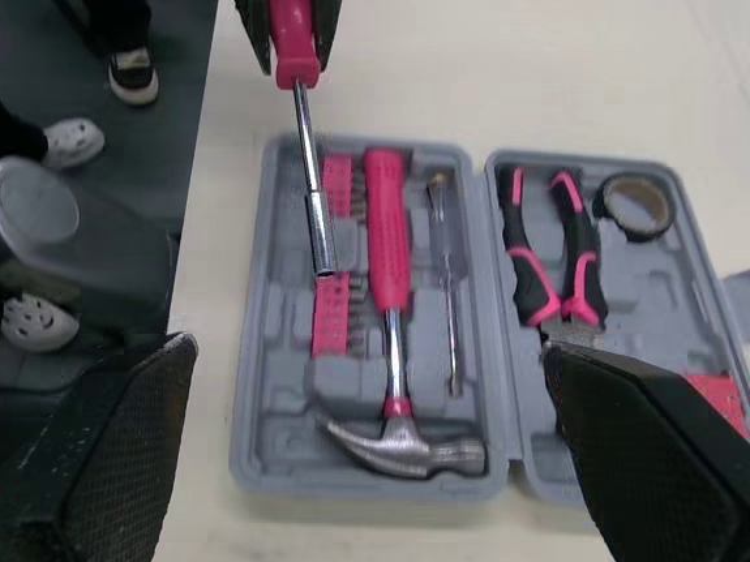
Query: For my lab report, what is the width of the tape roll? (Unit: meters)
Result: 0.043 m
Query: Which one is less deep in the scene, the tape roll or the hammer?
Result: the hammer
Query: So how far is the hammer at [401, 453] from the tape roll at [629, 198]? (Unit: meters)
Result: 0.210 m
